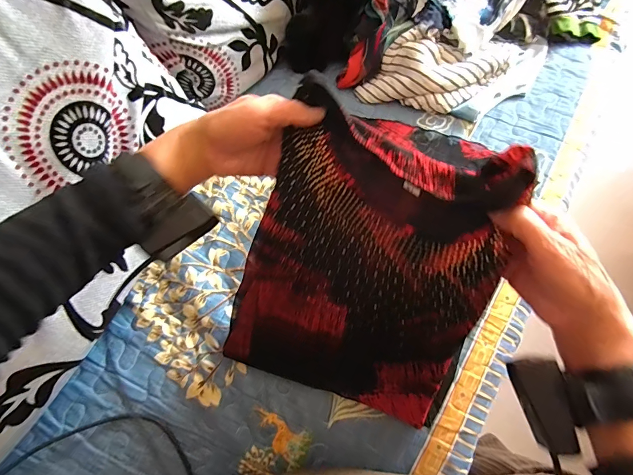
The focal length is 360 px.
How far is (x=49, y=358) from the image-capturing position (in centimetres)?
39.4

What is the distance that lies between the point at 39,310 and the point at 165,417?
0.24m

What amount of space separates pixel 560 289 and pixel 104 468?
52.0cm

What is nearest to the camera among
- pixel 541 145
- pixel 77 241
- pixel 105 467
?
pixel 77 241

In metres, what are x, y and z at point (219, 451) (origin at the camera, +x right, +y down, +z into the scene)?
(-0.120, 0.264, 0.443)

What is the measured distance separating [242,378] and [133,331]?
15.7 cm

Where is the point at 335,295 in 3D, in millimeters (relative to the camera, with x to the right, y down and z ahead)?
(19, 58, 361)

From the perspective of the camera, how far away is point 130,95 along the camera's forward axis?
413mm

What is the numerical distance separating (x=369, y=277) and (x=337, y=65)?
0.41m

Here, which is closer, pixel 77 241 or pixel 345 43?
pixel 77 241

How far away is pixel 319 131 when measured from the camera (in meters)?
0.31

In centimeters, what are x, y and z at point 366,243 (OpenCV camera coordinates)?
(4.6, 0.5, 32.9)

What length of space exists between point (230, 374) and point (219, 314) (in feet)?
0.25

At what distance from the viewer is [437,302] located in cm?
33.0

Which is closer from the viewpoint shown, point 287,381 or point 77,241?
point 77,241

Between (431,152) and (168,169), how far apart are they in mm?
380

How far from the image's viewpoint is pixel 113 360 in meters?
0.46

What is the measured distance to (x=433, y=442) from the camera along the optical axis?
16.79 inches

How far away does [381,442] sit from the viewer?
0.44m

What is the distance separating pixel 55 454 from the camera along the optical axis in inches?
16.77

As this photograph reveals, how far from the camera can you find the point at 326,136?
0.31m

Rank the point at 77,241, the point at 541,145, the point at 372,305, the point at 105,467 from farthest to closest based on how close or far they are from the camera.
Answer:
the point at 541,145 > the point at 105,467 > the point at 372,305 > the point at 77,241

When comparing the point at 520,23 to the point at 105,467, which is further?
the point at 520,23
